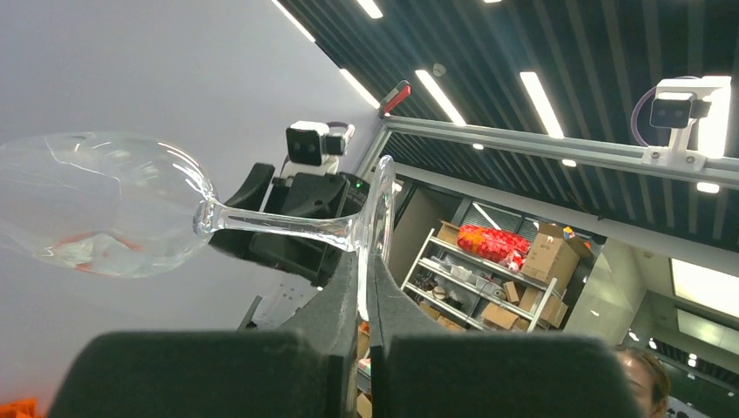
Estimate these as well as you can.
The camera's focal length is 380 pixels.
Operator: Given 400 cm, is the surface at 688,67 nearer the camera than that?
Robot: yes
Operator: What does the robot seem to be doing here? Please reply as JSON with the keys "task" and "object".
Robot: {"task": "holding or handling a glass with grippers", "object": "wine glass"}
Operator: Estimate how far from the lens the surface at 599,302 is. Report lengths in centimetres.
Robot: 437 cm
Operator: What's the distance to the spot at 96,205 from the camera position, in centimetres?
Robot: 15 cm
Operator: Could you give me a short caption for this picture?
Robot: A wine glass lies sideways in front of dark robot grippers in a workshop with stocked shelves.
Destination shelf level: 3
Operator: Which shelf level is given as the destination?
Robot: The destination is shelf level 3.
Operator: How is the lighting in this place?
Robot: Bright, from overhead strip lights
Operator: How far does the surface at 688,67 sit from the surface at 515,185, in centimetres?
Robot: 309 cm
